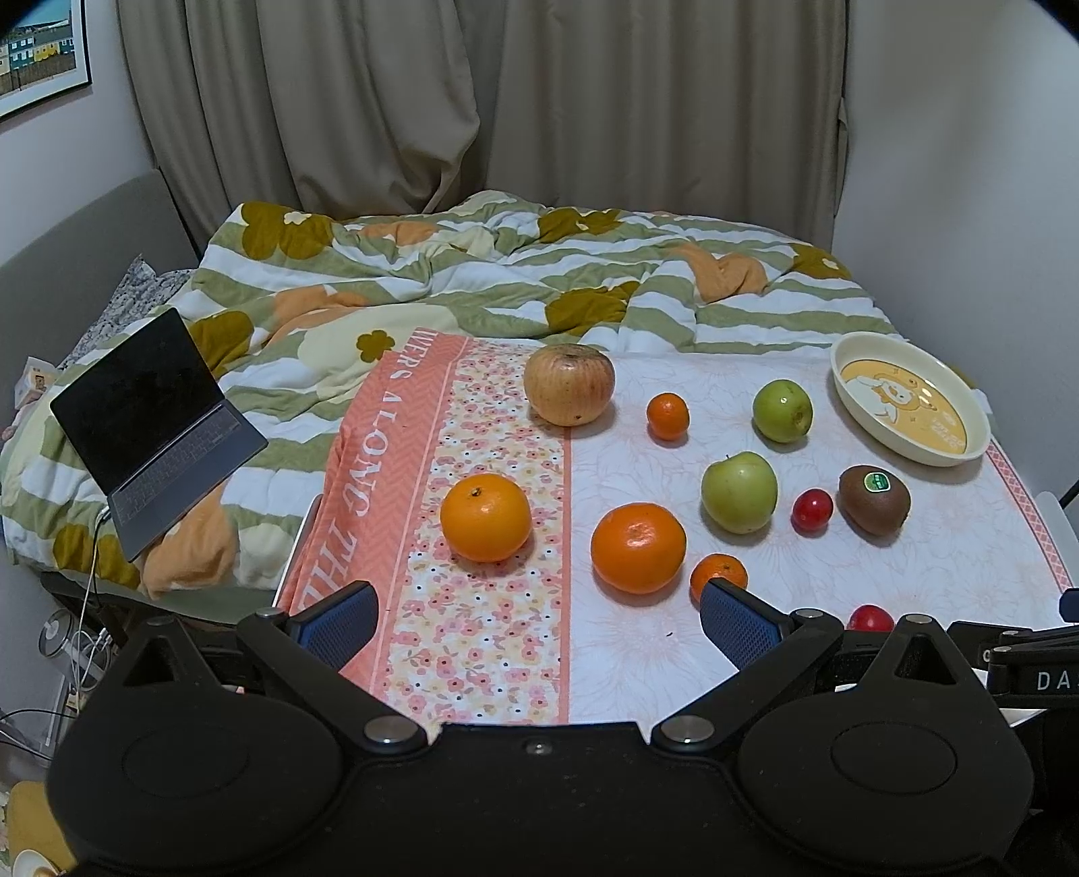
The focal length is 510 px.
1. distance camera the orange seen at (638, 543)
Roughly 29.0 centimetres.
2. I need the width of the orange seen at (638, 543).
5.6 centimetres wide.
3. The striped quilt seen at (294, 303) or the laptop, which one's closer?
The laptop is the nearer one.
